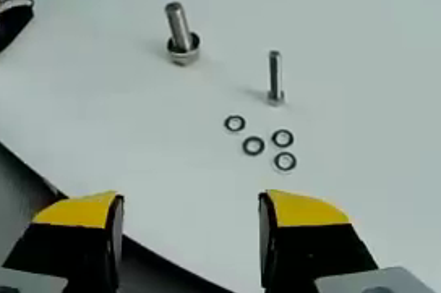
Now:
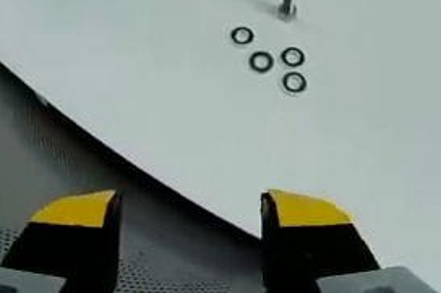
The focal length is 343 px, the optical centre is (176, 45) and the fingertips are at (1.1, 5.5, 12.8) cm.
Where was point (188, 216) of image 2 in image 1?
[188, 287]
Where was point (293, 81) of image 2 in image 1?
[284, 160]
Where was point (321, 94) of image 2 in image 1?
[312, 169]
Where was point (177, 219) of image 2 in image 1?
[177, 291]
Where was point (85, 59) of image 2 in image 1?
[90, 150]
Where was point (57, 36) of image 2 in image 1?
[64, 129]
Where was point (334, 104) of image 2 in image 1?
[324, 177]
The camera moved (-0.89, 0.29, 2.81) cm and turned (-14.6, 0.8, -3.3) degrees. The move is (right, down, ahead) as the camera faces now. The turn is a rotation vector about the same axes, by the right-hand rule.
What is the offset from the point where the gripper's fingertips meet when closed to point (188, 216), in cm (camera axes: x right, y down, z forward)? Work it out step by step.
Match in image 1: (188, 287)
Lens distortion: too large to triangulate
Depth ≈ 21.5 cm
Right of the camera ≈ 0.9 cm
Down from the camera ≈ 11.8 cm
Offset = (right, down, depth) - fingertips = (0.9, 11.8, 21.5) - (1.1, 5.5, 12.8) = (-0.2, 6.3, 8.7) cm
Between the fingers? no
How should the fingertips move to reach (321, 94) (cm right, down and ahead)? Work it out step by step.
Match in image 1: (312, 169)
Lens distortion: too large to triangulate
Depth ≈ 24.2 cm
Right of the camera ≈ 11.0 cm
Down from the camera ≈ 3.8 cm
Offset = (right, down, depth) - fingertips = (11.0, 3.8, 24.2) - (1.1, 5.5, 12.8) = (9.9, -1.7, 11.4) cm
Between the fingers? no
